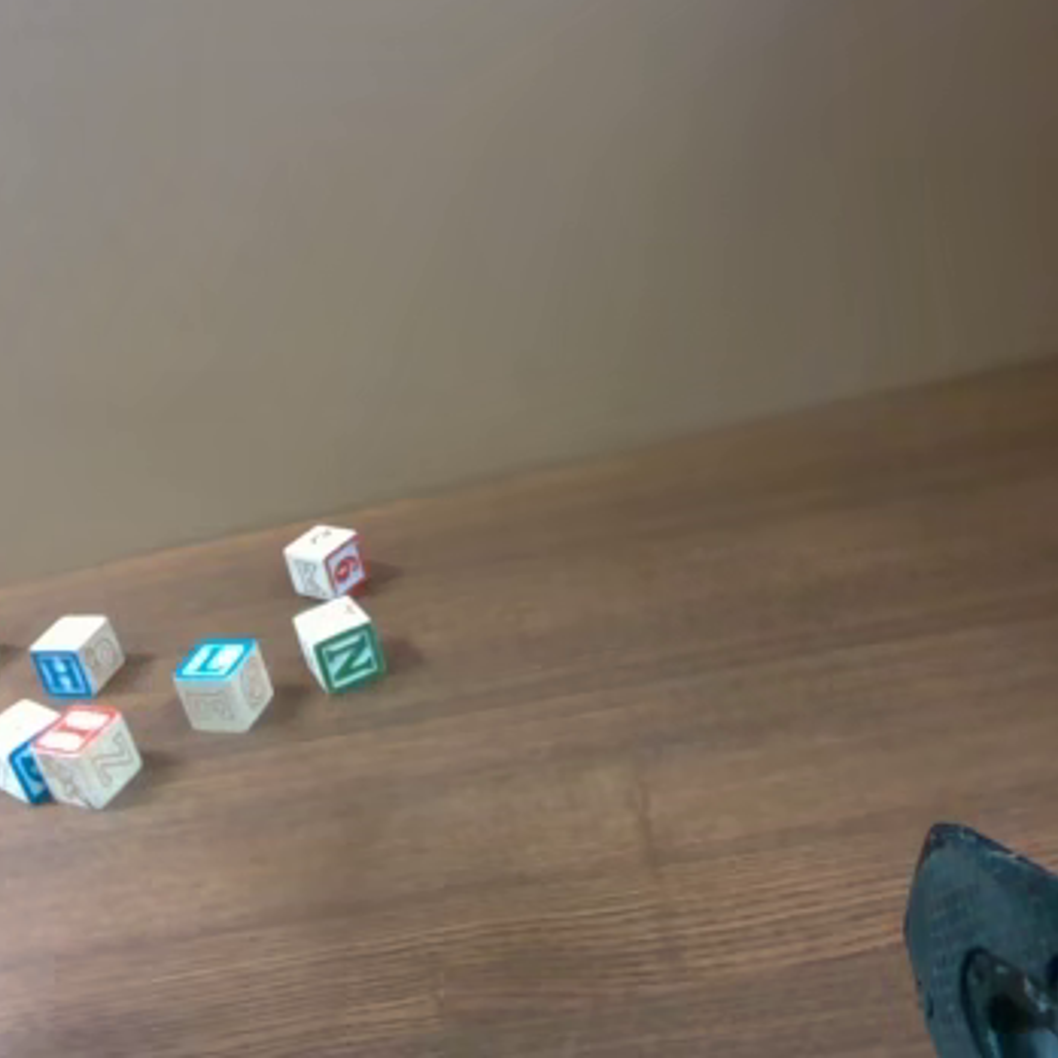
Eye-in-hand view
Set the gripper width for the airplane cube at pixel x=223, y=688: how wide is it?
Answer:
~40 millimetres.
